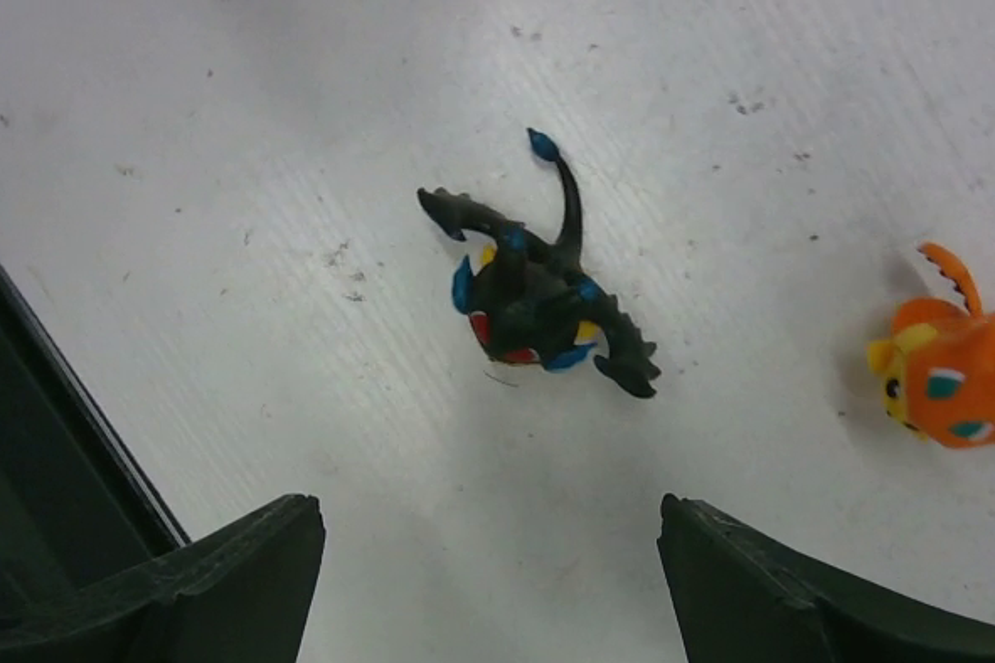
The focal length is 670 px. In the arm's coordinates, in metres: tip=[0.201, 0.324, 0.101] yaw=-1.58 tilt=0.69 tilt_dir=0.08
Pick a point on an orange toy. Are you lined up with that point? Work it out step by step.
Orange toy: pixel (955, 369)
Where the gripper would land if it went straight down: (504, 404)
Error right in the image ≈ 0.125 m
Error up in the image ≈ 0.023 m
Image right, in the arm's axes = (cos(yaw), sin(yaw)) = (cos(-1.58), sin(-1.58)) = (-0.009, -1.000)
Image up, in the arm's axes = (-sin(yaw), cos(yaw)) = (1.000, -0.009)
Move = error right × image right + error up × image up = 0.125 × (-0.009, -1.000) + 0.023 × (1.000, -0.009) = (0.022, -0.125) m
New position = tip + move = (0.201, 0.324) + (0.022, -0.125) = (0.223, 0.199) m
Length of the move = √(0.022² + (-0.125)²) = 0.127 m
Lined up (within 0.02 m)? 0.127 ≥ 0.02, so no
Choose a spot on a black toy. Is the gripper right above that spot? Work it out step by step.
Black toy: pixel (536, 310)
Where the gripper would land if it went straight down: (504, 404)
Error right in the image ≈ 0.012 m
Error up in the image ≈ 0.037 m
Image right, in the arm's axes = (cos(yaw), sin(yaw)) = (cos(-1.58), sin(-1.58)) = (-0.009, -1.000)
Image up, in the arm's axes = (-sin(yaw), cos(yaw)) = (1.000, -0.009)
Move = error right × image right + error up × image up = 0.012 × (-0.009, -1.000) + 0.037 × (1.000, -0.009) = (0.037, -0.012) m
New position = tip + move = (0.201, 0.324) + (0.037, -0.012) = (0.238, 0.312) m
Length of the move = √(0.037² + (-0.012)²) = 0.039 m
Lined up (within 0.02 m)? 0.039 ≥ 0.02, so no
